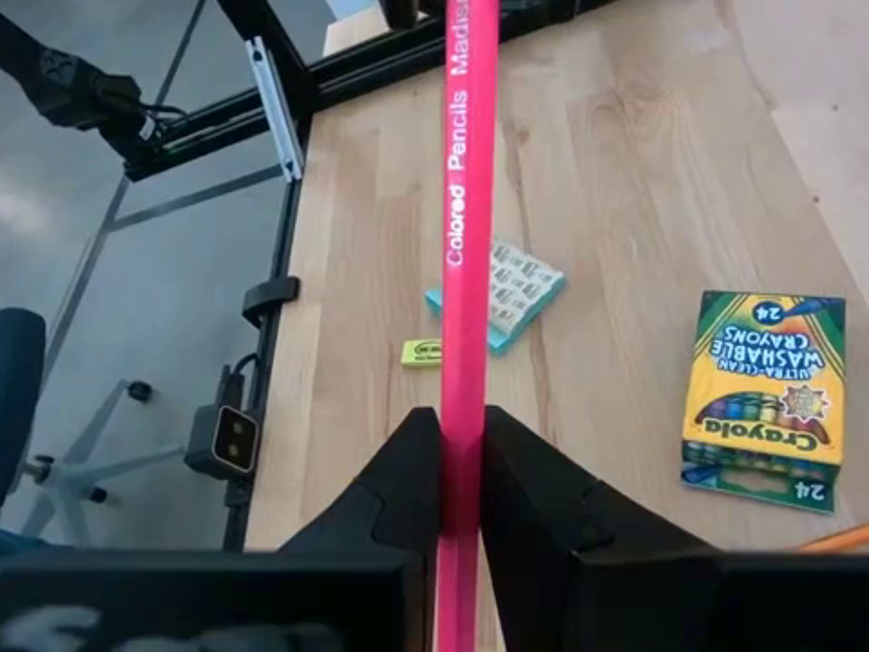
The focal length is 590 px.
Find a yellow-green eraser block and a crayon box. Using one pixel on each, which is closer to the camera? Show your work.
Yellow-green eraser block: pixel (422, 350), depth ≈ 44.4 cm
Crayon box: pixel (764, 395), depth ≈ 31.1 cm
Depths: 31.1 < 44.4
Closer: crayon box
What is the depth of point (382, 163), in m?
0.590
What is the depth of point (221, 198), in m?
2.212
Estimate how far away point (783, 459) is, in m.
0.294
